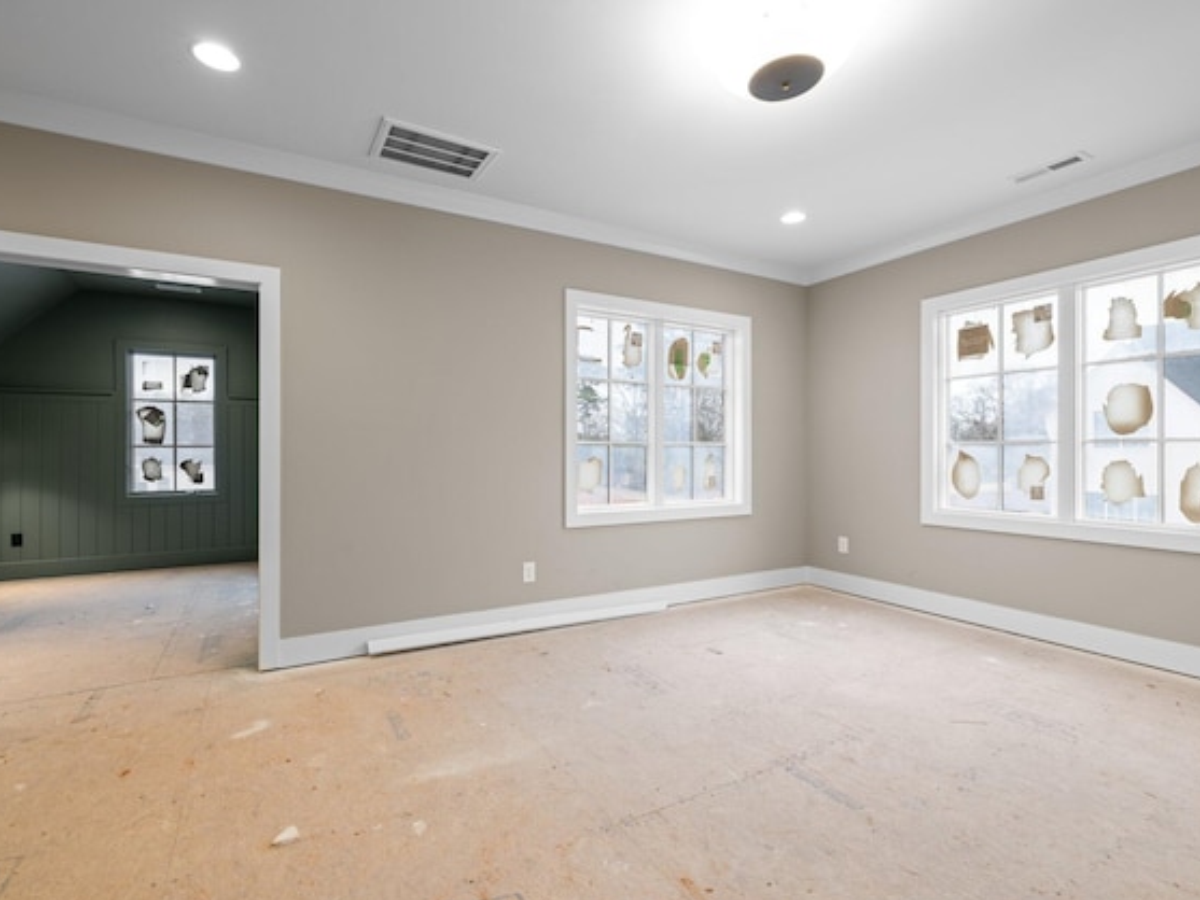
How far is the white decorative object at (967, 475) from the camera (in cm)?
418.8
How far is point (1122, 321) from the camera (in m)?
3.426
